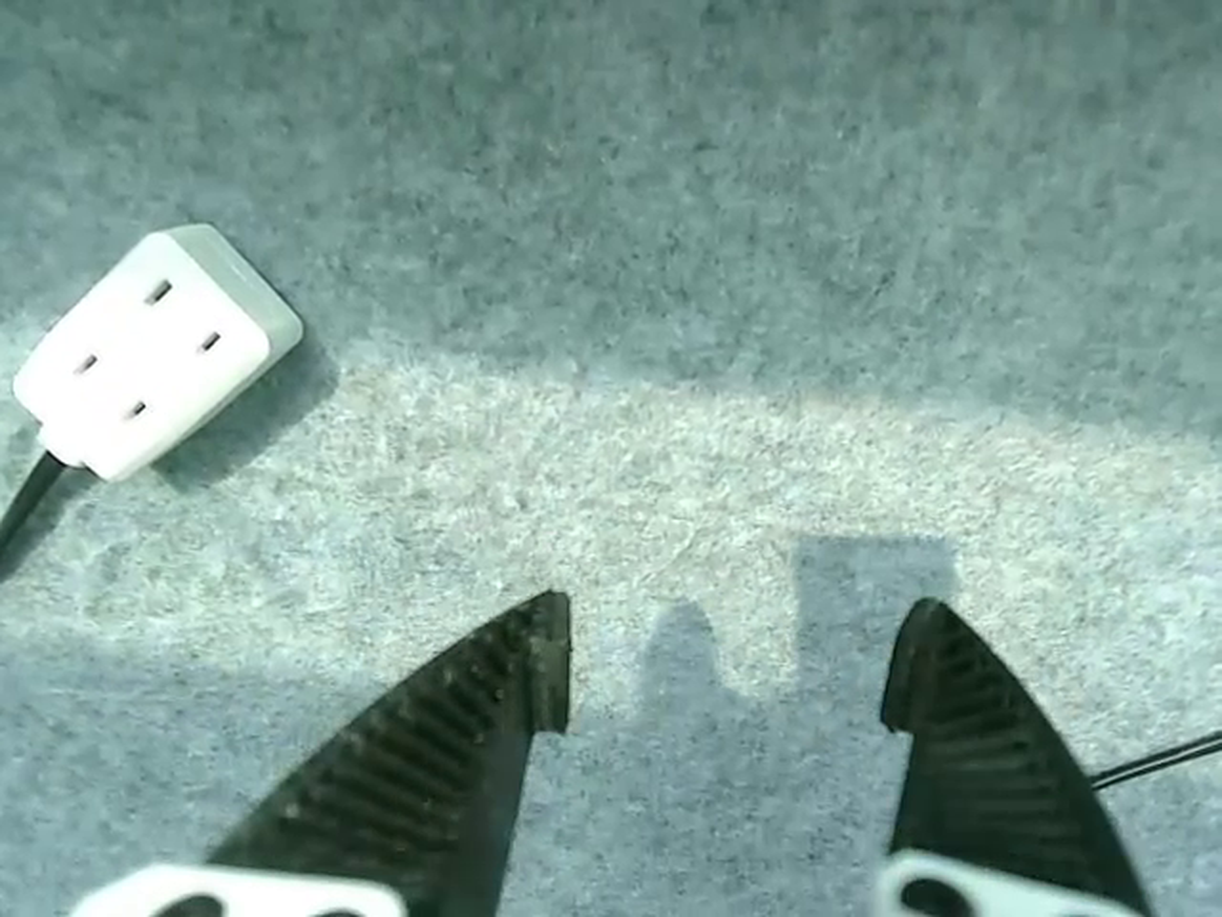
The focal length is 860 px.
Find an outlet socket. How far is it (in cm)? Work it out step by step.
Location: (151, 354)
Endpoints: (46, 447), (249, 264)
Size in pixels = √((249 − 46)² + (447 − 264)²) = 273 px
Real size ≈ 5.7 cm
Depth = focal length × real size / size in pixels = 860 × 5.7 / 273 = 18.0 cm
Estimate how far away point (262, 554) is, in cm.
20.0
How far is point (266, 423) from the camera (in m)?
0.190
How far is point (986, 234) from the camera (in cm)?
18.0
